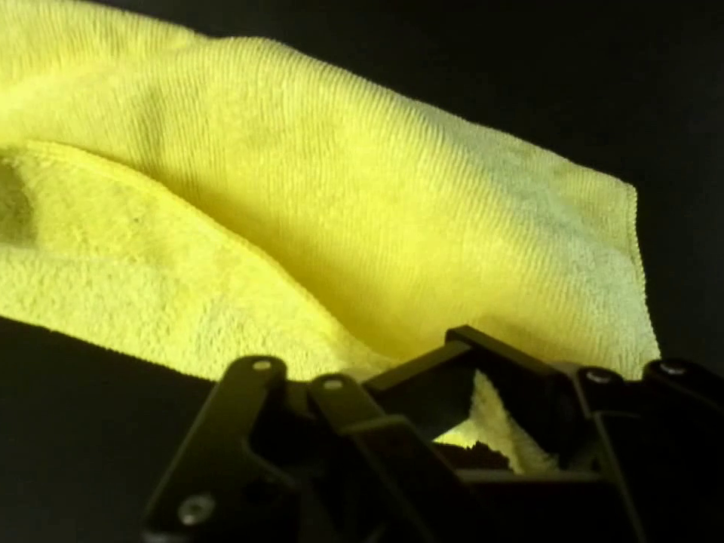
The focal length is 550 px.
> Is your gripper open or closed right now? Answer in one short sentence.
The gripper looks closed, with its fingertips together.
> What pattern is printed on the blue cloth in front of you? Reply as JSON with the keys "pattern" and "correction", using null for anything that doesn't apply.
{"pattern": null, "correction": "The cloth is yellow, not blue, and has no printed pattern."}
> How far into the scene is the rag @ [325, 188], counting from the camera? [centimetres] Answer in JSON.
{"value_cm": 18.3}
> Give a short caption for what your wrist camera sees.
Yellow cloth at a black gripper
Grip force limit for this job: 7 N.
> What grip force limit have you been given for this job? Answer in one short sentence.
The grip force limit is 7 N.
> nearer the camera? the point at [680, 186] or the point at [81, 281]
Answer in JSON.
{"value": "point at [81, 281]"}
